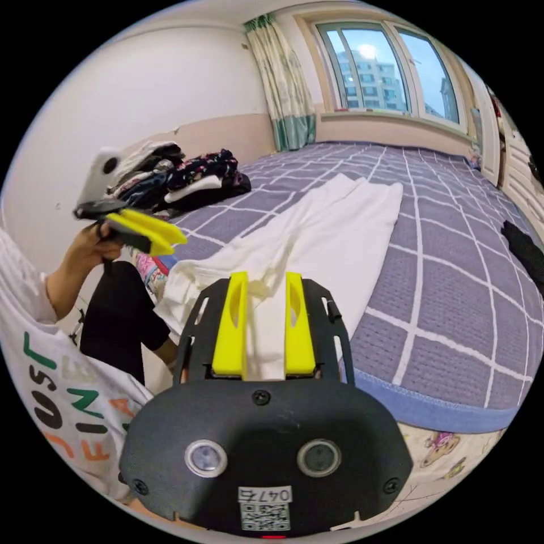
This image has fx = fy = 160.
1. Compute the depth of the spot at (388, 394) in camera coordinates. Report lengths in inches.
roughly 5.7 in
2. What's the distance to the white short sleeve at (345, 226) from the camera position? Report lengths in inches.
roughly 15.1 in
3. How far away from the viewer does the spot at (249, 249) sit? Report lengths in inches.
roughly 14.8 in
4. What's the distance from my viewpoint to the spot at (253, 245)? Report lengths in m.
roughly 0.388 m
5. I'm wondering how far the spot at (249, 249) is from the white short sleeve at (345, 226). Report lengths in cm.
roughly 25.8 cm
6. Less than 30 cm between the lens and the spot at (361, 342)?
yes
